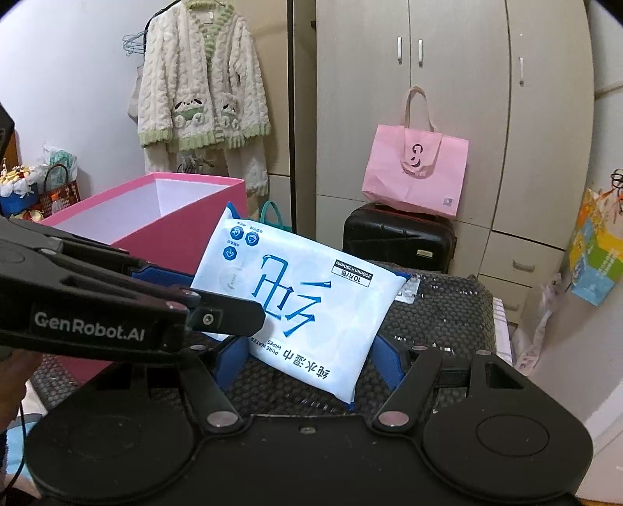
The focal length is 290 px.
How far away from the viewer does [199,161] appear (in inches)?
55.59

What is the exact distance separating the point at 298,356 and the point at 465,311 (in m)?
0.238

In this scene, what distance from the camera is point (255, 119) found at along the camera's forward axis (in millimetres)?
1062

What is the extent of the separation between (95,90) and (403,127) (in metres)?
1.457

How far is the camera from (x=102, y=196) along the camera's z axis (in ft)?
1.122

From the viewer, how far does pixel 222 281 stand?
152 mm

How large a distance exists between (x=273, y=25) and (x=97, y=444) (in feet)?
4.687

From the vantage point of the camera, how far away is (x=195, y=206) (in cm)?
28.1

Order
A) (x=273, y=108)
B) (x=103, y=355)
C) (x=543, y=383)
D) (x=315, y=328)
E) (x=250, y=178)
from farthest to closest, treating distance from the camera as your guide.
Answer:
(x=250, y=178) → (x=273, y=108) → (x=543, y=383) → (x=315, y=328) → (x=103, y=355)

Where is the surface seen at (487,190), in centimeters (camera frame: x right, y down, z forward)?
(62.1, -27.7, 83.5)

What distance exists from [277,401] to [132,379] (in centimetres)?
16.0

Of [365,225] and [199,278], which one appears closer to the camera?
[199,278]

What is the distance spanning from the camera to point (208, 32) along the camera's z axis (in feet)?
2.584

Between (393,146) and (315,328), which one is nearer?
(315,328)

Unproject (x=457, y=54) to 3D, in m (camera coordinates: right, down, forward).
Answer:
(0.489, -0.706, 0.652)

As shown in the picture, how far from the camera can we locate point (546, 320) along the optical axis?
30.60 inches

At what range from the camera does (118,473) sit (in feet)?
0.112

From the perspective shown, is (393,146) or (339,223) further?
(339,223)

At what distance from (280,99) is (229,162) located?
1.215 feet

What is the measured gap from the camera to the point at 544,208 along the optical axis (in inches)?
29.47

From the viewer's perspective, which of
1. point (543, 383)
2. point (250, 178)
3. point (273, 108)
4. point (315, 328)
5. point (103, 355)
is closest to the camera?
point (103, 355)

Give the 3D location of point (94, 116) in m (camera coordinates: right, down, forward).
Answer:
(-1.083, -0.788, 1.023)

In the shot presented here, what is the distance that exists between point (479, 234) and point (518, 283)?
10.56 inches
